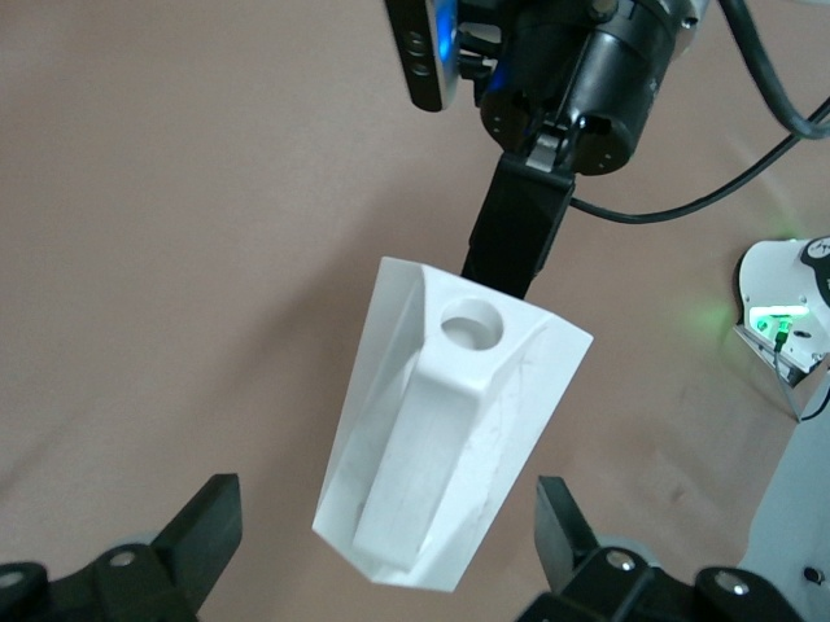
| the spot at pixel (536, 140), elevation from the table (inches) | 15.9 |
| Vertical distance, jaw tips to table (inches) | 16.2 |
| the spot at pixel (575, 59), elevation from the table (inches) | 15.9 |
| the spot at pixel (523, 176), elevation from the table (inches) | 15.9 |
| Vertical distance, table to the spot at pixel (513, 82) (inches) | 15.2 |
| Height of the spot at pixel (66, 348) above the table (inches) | 0.0 |
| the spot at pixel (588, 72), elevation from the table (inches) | 16.1 |
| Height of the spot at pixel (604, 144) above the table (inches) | 15.7 |
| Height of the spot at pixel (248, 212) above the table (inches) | 0.0 |
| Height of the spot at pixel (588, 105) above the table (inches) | 16.0 |
